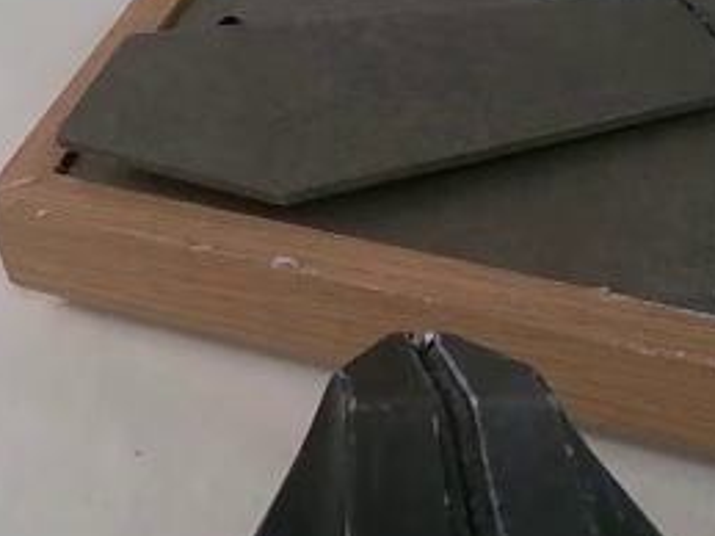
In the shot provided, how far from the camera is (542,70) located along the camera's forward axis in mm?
188

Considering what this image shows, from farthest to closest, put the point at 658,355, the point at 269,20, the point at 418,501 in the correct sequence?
the point at 269,20
the point at 658,355
the point at 418,501

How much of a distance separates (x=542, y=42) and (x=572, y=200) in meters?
0.037

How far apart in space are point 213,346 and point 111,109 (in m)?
0.043

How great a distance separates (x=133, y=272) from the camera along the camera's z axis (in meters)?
0.168

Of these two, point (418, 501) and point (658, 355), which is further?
point (658, 355)

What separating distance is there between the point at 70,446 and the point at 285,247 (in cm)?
4.7

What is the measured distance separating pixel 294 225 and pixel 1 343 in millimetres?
58

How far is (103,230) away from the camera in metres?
0.163

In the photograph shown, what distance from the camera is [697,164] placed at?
178 millimetres

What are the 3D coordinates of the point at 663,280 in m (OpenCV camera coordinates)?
(0.044, 0.002, 0.159)

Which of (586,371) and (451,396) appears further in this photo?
(586,371)

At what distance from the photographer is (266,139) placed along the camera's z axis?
0.559 ft

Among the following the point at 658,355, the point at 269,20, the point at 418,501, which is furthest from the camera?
the point at 269,20

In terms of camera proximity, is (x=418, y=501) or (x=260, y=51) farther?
(x=260, y=51)

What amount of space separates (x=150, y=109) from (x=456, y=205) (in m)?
0.051

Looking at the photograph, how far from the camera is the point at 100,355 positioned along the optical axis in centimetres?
18.3

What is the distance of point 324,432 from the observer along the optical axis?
77mm

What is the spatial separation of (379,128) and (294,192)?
2.0cm

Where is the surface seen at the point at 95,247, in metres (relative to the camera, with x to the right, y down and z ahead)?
(-0.040, -0.003, 0.166)

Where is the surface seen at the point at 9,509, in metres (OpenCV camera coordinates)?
(-0.052, 0.036, 0.161)

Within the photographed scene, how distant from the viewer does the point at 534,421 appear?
7.5 cm

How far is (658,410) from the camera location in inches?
6.12
